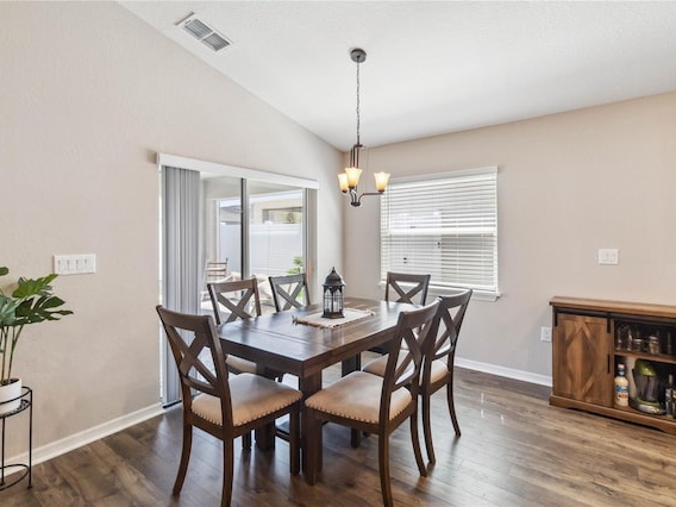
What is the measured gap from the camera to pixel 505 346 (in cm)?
358

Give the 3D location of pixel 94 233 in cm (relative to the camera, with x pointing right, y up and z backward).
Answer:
(-168, 14, -258)

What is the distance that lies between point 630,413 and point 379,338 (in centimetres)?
203

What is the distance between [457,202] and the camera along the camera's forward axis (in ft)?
12.7

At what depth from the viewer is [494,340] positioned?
3640 millimetres

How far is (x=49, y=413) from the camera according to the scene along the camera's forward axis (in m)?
2.40

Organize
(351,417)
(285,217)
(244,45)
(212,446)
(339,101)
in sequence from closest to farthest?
(351,417), (212,446), (244,45), (339,101), (285,217)

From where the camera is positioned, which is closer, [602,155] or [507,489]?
[507,489]

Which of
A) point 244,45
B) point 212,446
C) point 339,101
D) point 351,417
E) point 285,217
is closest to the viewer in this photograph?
point 351,417

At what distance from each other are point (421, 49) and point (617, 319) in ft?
8.22

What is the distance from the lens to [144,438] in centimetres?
256

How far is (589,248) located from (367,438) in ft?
8.04

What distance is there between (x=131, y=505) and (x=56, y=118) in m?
2.34

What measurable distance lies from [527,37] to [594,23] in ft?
1.21

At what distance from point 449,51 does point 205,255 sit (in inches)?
103

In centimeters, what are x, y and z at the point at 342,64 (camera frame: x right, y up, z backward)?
(4, 152, -295)

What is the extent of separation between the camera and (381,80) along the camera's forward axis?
3.09m

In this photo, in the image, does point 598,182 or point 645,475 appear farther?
point 598,182

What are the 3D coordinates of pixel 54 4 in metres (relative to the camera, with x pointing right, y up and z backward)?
(-1.79, 1.58, -2.36)

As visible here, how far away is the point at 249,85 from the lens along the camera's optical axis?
3456 mm

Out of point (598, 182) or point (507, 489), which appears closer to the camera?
point (507, 489)

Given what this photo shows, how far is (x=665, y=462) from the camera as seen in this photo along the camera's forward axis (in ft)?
7.17

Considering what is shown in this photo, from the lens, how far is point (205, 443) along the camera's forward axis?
2479mm
